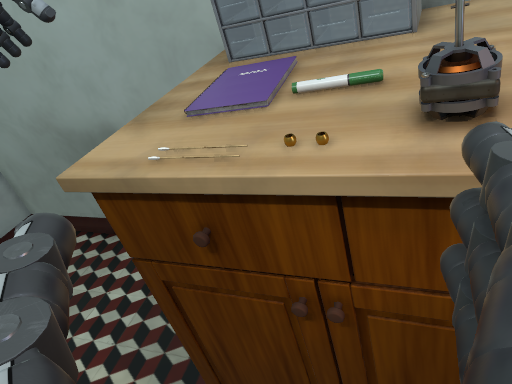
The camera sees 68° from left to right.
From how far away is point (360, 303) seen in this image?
1.698 ft

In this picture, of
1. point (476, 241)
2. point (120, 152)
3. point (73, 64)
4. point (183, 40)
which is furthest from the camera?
point (73, 64)

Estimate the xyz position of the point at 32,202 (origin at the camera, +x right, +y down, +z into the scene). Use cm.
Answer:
(-114.7, 5.4, 196.2)

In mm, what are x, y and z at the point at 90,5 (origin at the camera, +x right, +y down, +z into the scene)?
(-491, -553, 1134)

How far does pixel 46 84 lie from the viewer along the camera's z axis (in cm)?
140.4

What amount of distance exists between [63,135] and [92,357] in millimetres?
859

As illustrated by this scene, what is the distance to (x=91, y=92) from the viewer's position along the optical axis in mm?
1344

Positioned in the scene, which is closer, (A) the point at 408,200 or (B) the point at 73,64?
(A) the point at 408,200

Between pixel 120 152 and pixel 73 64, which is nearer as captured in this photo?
pixel 120 152

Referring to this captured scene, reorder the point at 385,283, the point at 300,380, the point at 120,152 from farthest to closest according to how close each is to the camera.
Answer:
the point at 300,380 → the point at 120,152 → the point at 385,283

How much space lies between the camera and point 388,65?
600 mm

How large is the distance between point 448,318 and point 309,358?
0.273 meters

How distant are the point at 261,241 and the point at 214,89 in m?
0.321

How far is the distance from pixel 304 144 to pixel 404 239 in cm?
15.7

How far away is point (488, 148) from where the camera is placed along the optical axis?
106 mm

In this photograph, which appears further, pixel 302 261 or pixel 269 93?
pixel 269 93

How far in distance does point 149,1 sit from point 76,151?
30.43 inches

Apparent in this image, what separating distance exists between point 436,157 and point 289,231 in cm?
19.5

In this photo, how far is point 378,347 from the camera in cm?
56.3

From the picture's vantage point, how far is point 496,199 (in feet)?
0.285

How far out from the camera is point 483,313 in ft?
0.198

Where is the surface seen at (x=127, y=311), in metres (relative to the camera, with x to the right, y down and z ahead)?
(-0.468, 0.435, 1.391)

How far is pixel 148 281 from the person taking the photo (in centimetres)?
69.8
